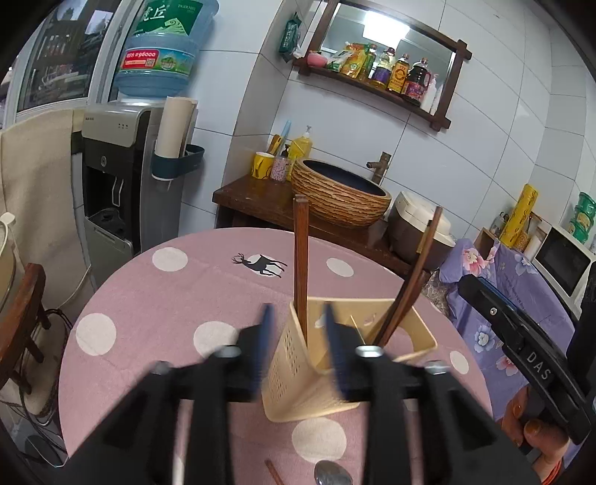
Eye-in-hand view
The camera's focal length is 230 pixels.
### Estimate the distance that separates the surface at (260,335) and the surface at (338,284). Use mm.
407 mm

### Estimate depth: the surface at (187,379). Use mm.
61 mm

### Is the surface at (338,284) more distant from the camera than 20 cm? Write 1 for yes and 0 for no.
1

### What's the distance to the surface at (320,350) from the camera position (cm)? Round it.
23 cm

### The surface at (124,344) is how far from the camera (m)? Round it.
0.21 m

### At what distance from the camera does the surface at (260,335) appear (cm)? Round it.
9 cm

